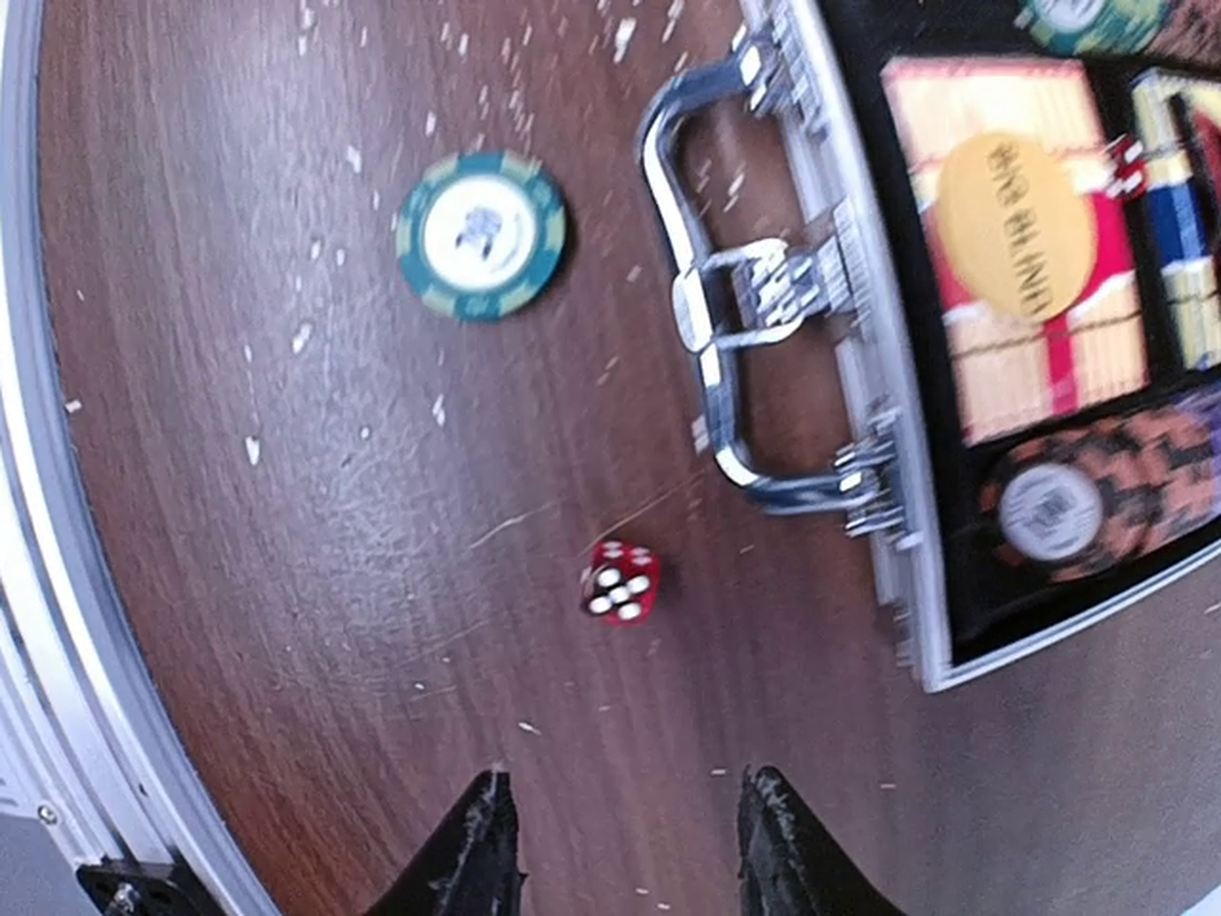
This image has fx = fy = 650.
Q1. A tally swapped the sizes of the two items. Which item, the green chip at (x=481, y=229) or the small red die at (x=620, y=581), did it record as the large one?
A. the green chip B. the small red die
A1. B.

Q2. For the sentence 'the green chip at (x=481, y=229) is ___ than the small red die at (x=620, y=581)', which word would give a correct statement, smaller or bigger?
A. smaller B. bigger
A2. B.

